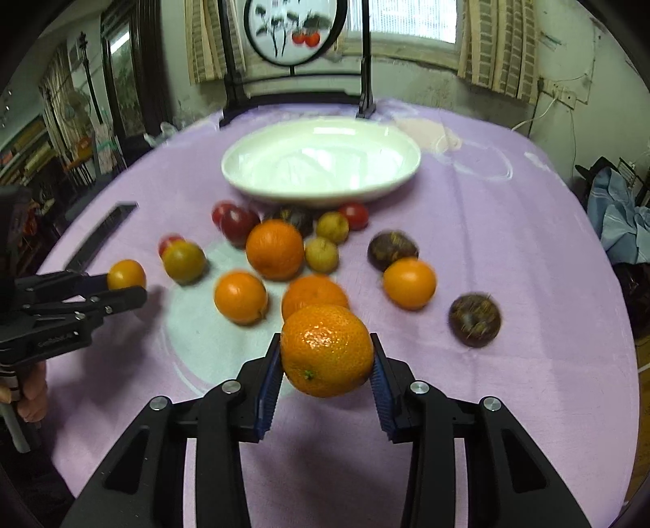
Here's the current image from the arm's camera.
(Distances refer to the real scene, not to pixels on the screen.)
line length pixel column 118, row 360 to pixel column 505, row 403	30.8 cm.
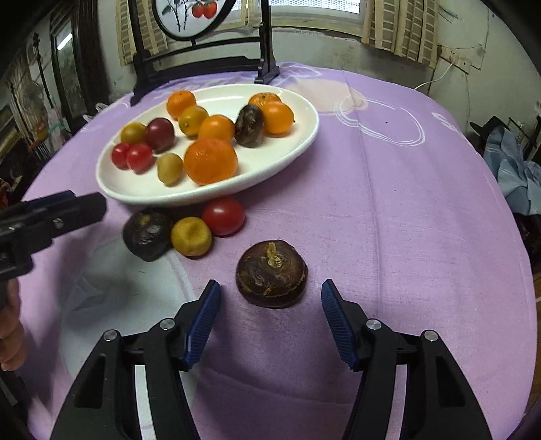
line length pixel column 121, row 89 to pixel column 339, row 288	174.0 cm.
